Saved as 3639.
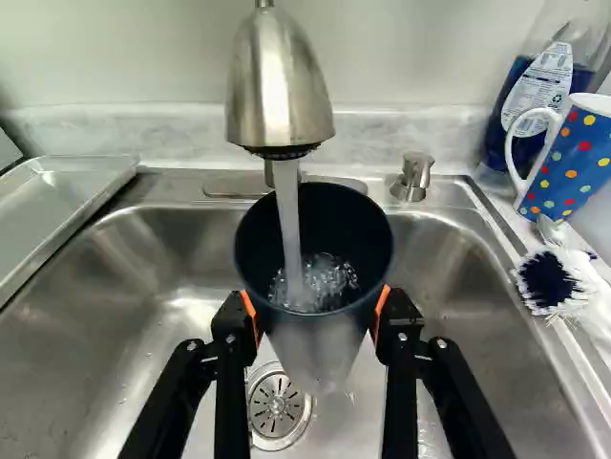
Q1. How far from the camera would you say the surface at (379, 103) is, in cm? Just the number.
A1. 37.2

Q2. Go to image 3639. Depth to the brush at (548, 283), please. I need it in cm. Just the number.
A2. 20.7

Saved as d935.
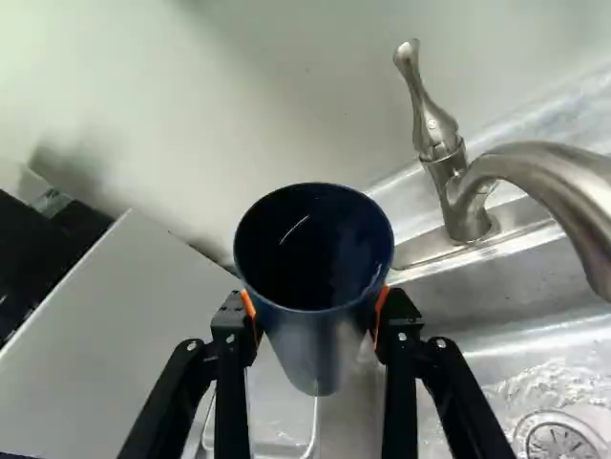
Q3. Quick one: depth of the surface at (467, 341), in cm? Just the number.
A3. 42.3

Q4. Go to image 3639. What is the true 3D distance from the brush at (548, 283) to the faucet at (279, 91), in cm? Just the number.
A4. 27.6

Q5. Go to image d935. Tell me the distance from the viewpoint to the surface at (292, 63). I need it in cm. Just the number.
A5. 30.5

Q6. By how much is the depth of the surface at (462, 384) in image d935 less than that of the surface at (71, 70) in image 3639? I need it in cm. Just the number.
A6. 25.3

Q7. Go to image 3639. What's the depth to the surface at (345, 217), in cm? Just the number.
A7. 14.8

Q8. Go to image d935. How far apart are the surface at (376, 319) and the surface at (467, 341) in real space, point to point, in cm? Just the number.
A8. 40.0

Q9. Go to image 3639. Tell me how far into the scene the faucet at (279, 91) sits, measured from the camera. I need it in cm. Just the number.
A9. 9.4

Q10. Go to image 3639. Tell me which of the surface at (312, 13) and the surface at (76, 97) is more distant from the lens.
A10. surface at (76, 97)

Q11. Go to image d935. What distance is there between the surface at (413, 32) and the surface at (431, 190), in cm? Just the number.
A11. 22.1

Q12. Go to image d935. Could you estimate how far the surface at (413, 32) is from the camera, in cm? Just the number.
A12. 27.5

